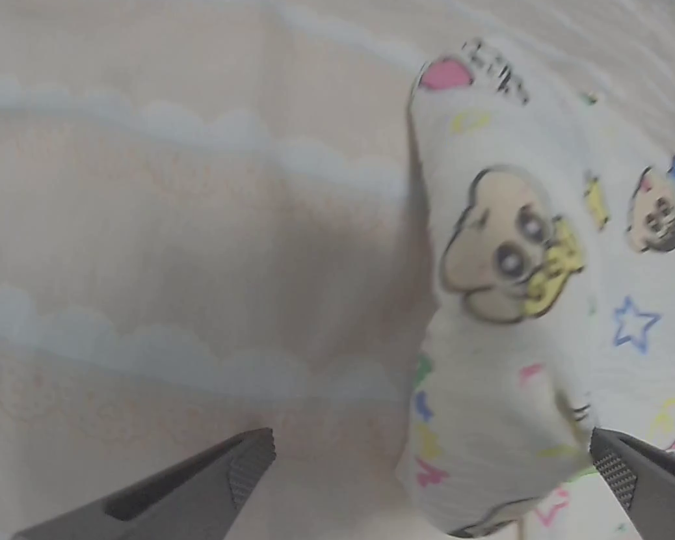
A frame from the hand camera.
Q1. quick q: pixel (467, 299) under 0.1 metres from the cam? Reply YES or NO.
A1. YES

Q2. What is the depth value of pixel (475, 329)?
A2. 74 millimetres

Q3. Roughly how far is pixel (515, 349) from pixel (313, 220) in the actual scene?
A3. 76 millimetres

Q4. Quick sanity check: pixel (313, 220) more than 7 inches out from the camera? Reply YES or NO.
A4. NO

